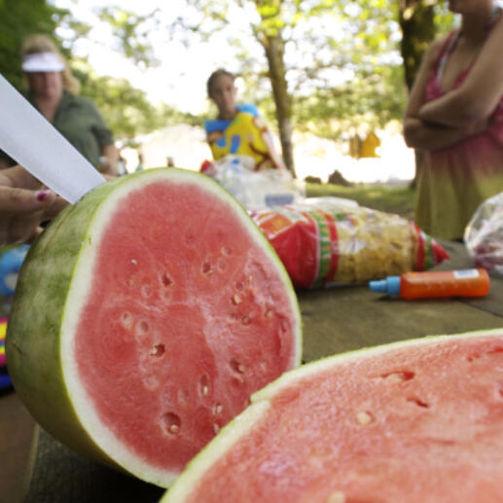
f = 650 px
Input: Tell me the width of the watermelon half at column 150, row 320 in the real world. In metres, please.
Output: About 0.232 metres across.
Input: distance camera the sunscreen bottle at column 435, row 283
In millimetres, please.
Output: The camera is 865 millimetres from the sunscreen bottle at column 435, row 283.
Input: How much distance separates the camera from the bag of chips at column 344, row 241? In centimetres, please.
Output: Somewhere near 91.8 centimetres.
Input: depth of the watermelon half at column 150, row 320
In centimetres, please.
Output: 50.1 centimetres, roughly.
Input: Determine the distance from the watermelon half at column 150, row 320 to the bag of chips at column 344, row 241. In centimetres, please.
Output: Just about 46.7 centimetres.
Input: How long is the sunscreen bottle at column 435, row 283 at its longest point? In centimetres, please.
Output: Best guess, 16.4 centimetres.
